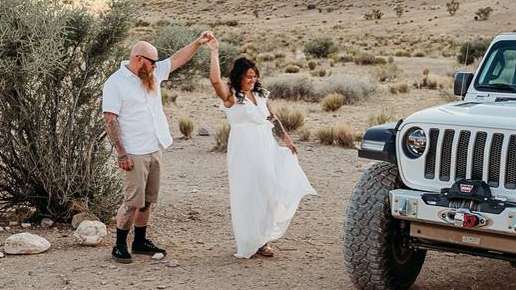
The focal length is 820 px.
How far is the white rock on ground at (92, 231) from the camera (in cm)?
790.2
